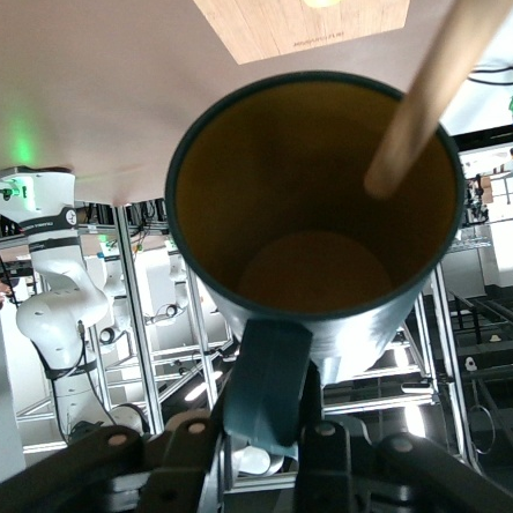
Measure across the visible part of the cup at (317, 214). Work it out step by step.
True size ≈ 8.1 cm
Edges: (185, 134), (425, 280)
Size in the image = √((425 - 185)² + (280 - 134)²) = 281 px
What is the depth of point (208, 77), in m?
0.691
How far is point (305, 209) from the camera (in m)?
0.194
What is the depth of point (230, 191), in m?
0.163
